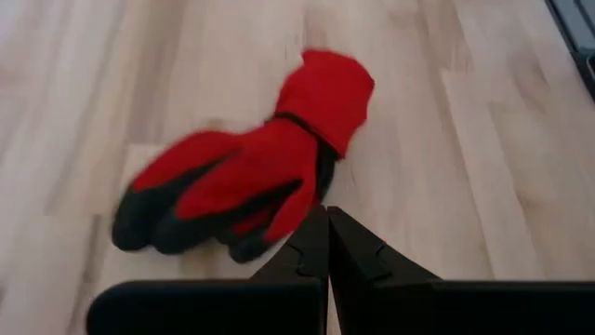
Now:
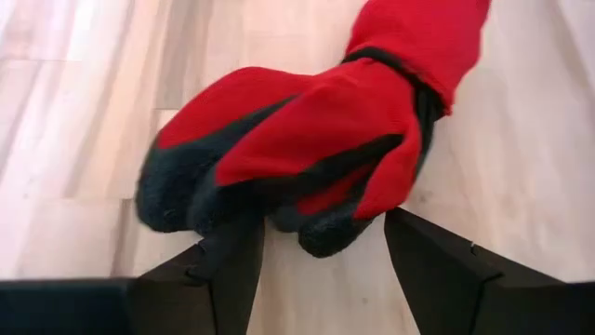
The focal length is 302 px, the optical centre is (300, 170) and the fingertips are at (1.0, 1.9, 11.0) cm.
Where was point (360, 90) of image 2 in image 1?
[275, 148]
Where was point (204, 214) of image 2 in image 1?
[165, 240]
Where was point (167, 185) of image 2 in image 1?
[138, 218]
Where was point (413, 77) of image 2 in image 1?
[316, 135]
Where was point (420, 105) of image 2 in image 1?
[322, 154]
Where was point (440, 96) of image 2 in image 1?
[334, 149]
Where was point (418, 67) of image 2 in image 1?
[319, 129]
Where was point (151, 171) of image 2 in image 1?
[126, 207]
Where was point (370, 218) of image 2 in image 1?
[276, 239]
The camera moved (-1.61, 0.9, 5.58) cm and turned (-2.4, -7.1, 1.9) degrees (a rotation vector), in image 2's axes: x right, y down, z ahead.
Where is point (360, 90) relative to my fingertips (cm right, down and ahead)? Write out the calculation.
Match in image 1: (275, 148)
Lens distortion: small
Corrected for the turn = (275, 148) rotated by (2.4, 7.1, -1.9) degrees = (312, 136)
Parallax in x = 312 - 360 = -48 px
Pixels from centre = 312 - 300 = 12 px
Depth = (focal length · move right - pixels from centre · move ahead) / parallax = (302 · (-1.61) - 12 · 5.58) / (-48) = (-486.22 - 66.96) / (-48) = -553.18 / (-48) = 11.5 cm
Right of the camera = (x - centre x) · depth / focal length = (360 - 300) · 11.5 / 302 = 2.3 cm
Down from the camera = (y - centre y) · depth / focal length = (90 - 170) · 11.5 / 302 = -3.0 cm
From the fingertips = (right, down, depth) - fingertips = (2.3, -3.0, 11.5) - (1.0, 1.9, 11.0) = (1.3, -4.9, 0.5) cm
Would closing now pinch that exact spot? no
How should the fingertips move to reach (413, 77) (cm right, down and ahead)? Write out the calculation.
Match in image 1: (316, 135)
Lens distortion: small
Corrected for the turn = (316, 135) rotated by (2.4, 7.1, -1.9) degrees = (353, 120)
Parallax in x = 353 - 413 = -60 px
Pixels from centre = 353 - 300 = 53 px
Depth = (focal length · move right - pixels from centre · move ahead) / parallax = (302 · (-1.61) - 53 · 5.58) / (-60) = (-486.22 - 295.74) / (-60) = -781.96 / (-60) = 13.0 cm
Right of the camera = (x - centre x) · depth / focal length = (413 - 300) · 13.0 / 302 = 4.9 cm
Down from the camera = (y - centre y) · depth / focal length = (77 - 170) · 13.0 / 302 = -4.0 cm
From the fingertips = (right, down, depth) - fingertips = (4.9, -4.0, 13.0) - (1.0, 1.9, 11.0) = (3.9, -5.9, 2.0) cm
Would closing now pinch that exact spot? no
